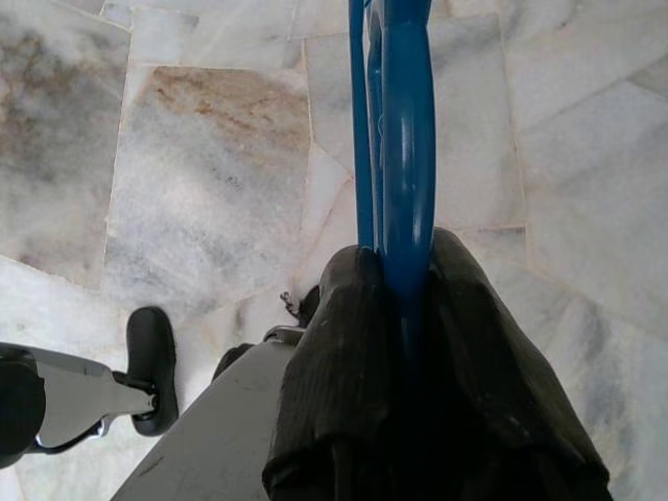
Which of these two is further from the camera: pixel (498, 309), pixel (294, 236)?
Answer: pixel (294, 236)
depth from camera for pixel (625, 295)
Answer: 0.637m
Say how far pixel (294, 236) is from pixel (498, 309).
Answer: 0.599m
Checking: how far is pixel (554, 169) from my camera right now?
Answer: 0.647m
Where along the depth axis is pixel (68, 115), counting from the camera?
Answer: 0.686m
Tell me the distance from the viewpoint to pixel (86, 31).
Answer: 0.692m
Depth of pixel (567, 90) from the viewer?
Answer: 0.652m
